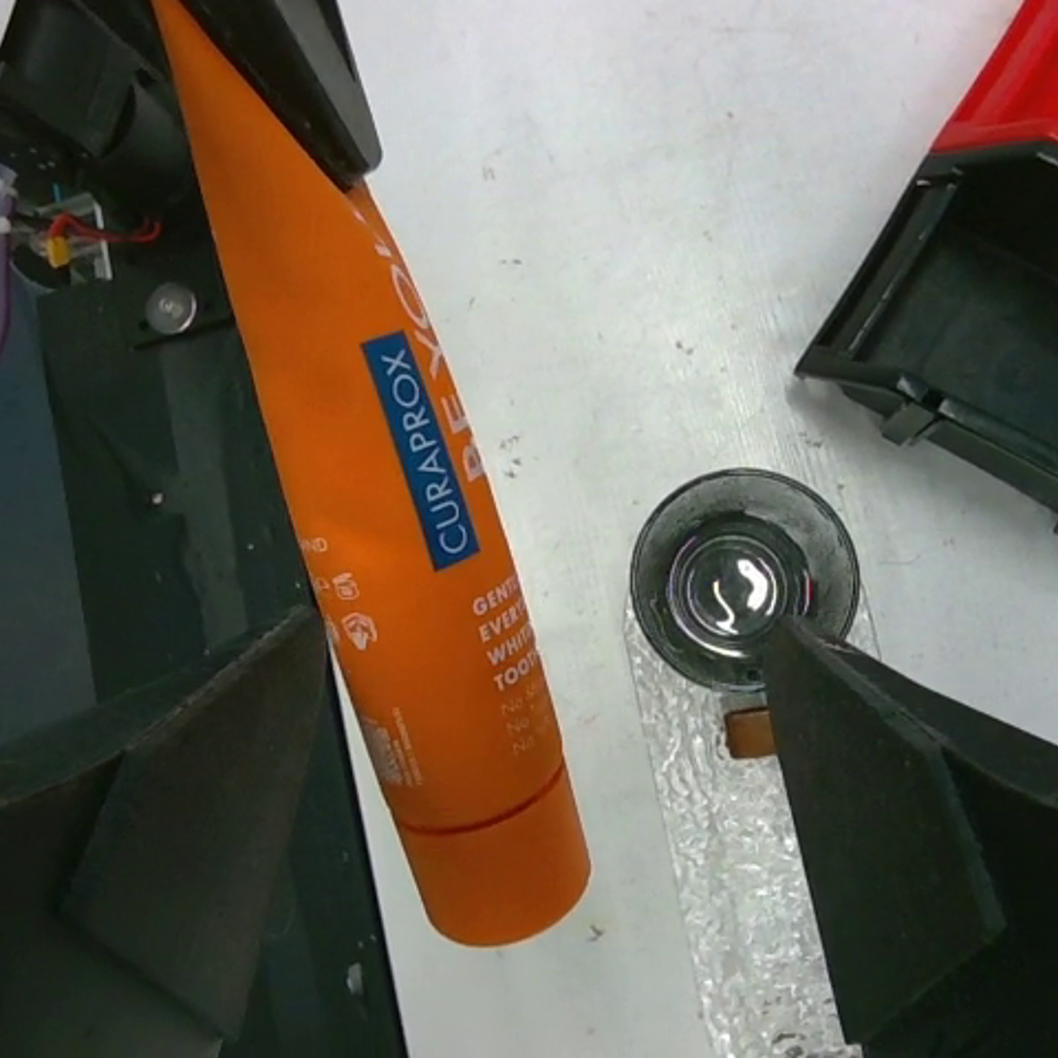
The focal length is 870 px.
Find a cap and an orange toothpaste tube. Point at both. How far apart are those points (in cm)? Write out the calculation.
Cap: at (497, 882), depth ≈ 13.0 cm
Orange toothpaste tube: at (393, 512), depth ≈ 11.6 cm
Difference in the image plane ≈ 5.7 cm
Depth difference = 13.0 - 11.6 = 1.4 cm
Total distance = √(difference in the image plane² + depth difference²) = √(5.7² + 1.4²) = 5.9 cm
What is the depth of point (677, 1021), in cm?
41.1
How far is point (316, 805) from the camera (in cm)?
45.1
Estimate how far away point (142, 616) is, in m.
0.477
